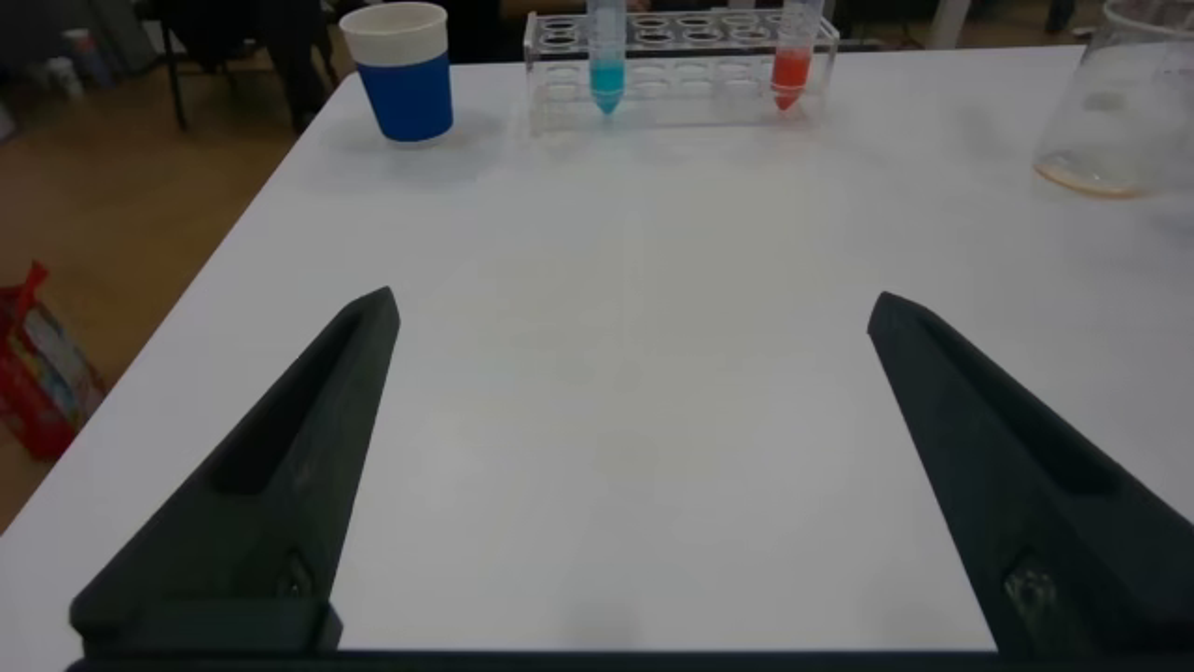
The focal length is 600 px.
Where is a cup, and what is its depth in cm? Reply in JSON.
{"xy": [396, 34], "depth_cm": 41.4}
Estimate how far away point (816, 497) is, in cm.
24.8
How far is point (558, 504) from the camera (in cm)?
24.9
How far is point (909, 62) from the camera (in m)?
0.594
